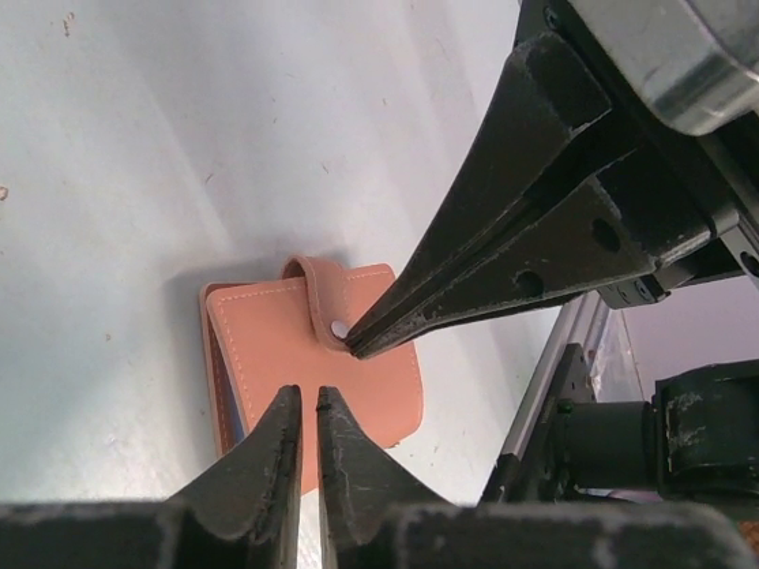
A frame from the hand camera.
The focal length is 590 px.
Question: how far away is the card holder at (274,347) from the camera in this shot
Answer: 0.19 m

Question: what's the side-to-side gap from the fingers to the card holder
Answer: Left by 0.01 m

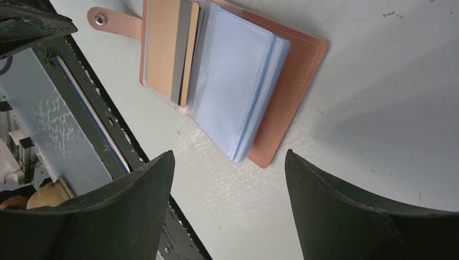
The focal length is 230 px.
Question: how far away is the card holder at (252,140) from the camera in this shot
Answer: 0.17 m

